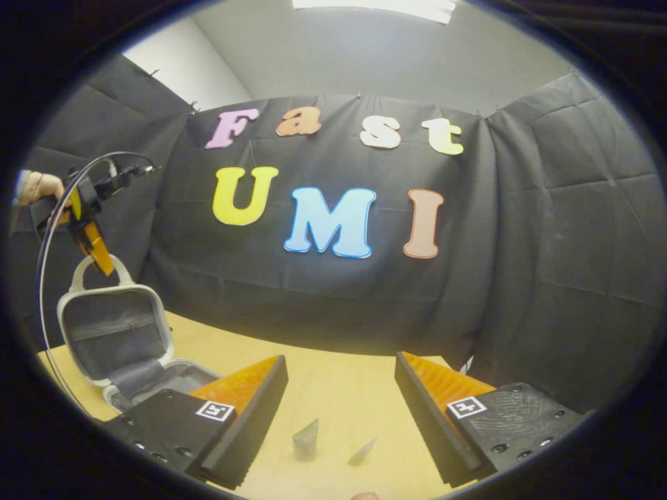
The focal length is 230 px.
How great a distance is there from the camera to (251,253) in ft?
2.918

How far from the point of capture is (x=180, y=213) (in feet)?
3.055

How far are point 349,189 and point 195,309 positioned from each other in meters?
0.943

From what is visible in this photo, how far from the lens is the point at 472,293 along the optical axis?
0.771m

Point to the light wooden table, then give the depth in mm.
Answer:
[340, 378], 534 mm

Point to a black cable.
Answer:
(41,278)

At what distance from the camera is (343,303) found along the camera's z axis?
32.87 inches

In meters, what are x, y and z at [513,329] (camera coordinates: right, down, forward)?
(0.660, 0.329, 0.565)

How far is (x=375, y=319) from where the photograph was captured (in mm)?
818

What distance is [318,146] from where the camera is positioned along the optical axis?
0.901 metres

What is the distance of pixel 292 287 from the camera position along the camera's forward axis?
33.87 inches

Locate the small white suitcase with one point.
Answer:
[77,326]

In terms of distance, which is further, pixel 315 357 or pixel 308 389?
pixel 315 357

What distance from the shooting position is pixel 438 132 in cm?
84.5

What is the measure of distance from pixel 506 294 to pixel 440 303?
0.925 ft

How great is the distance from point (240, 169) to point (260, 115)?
40.7 centimetres

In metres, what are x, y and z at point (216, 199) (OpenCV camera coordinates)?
(-0.555, -0.272, 0.925)

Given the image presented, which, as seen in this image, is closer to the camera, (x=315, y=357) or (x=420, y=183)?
(x=315, y=357)

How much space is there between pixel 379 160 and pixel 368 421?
3.352 ft

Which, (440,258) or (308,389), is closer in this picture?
(308,389)
